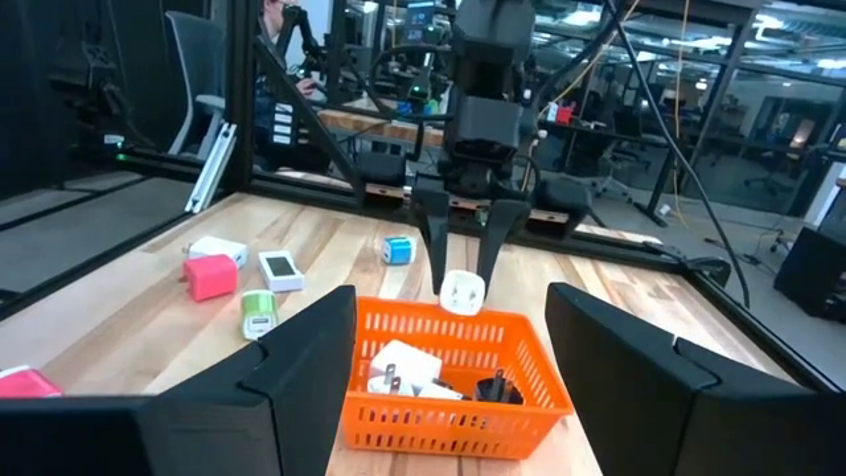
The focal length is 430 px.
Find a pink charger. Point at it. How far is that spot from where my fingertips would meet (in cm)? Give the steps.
Where the fingertips would meet: at (462, 307), depth ≈ 10.9 cm
Pink charger: at (209, 271), depth ≈ 40.1 cm
Ahead = object depth − fingertip depth = 40.1 − 10.9 = 29.2 cm
Right of the fingertips ≈ -20.8 cm
Down from the fingertips ≈ 1.7 cm
Distance = √(ahead² + right² + down²) = √(29.2² + (-20.8)² + 1.7²) = 35.9 cm
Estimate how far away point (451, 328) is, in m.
0.358
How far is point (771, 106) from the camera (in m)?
3.879
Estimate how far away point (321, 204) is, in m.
0.691
